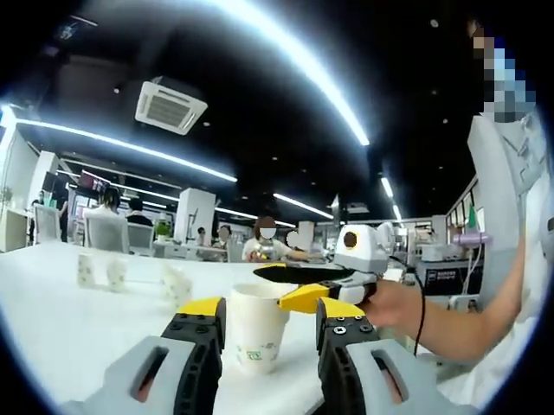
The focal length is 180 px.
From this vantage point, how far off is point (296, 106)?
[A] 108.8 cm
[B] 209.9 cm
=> [B] 209.9 cm
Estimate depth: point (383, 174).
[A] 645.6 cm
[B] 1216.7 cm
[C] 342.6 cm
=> [C] 342.6 cm
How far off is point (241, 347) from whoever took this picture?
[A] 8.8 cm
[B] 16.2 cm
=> [B] 16.2 cm
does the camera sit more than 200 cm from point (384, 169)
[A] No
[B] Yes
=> [B] Yes
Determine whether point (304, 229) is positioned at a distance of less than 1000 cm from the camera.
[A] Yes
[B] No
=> [A] Yes
